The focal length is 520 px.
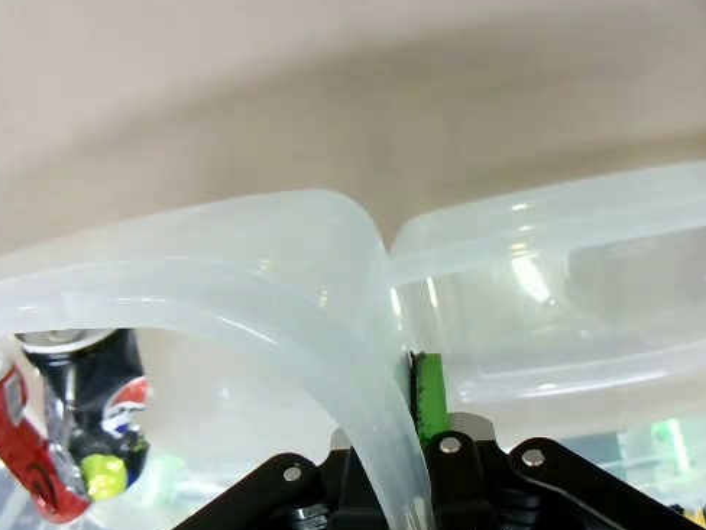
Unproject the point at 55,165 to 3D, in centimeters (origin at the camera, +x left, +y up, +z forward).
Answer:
(21.8, 7.2, 33.9)

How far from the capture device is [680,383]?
13.60 inches

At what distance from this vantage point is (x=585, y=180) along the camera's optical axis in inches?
11.14

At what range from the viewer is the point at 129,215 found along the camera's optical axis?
34.9cm

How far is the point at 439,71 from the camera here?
0.27 metres

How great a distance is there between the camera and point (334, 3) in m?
0.26

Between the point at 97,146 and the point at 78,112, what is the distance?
0.03m

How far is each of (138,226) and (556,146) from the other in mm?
274

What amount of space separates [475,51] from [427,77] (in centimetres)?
3.0

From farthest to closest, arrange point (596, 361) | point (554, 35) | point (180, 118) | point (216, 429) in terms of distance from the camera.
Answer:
point (216, 429) > point (596, 361) > point (180, 118) > point (554, 35)

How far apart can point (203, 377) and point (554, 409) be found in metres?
0.28

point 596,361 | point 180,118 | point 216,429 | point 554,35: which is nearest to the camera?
point 554,35

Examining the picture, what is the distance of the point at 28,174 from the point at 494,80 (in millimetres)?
336

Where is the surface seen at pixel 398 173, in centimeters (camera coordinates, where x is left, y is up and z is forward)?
(-2.6, 5.3, 30.2)

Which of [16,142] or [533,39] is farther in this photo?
[16,142]

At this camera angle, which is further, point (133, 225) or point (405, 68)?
point (133, 225)

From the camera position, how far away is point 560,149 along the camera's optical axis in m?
0.28

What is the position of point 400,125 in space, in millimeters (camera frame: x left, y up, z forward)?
(-26, 78, 287)

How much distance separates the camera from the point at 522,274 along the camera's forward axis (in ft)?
1.05

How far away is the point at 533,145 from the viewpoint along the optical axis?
0.28 metres

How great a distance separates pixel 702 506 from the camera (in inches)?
16.26

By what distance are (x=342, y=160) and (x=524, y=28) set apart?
12.7 cm
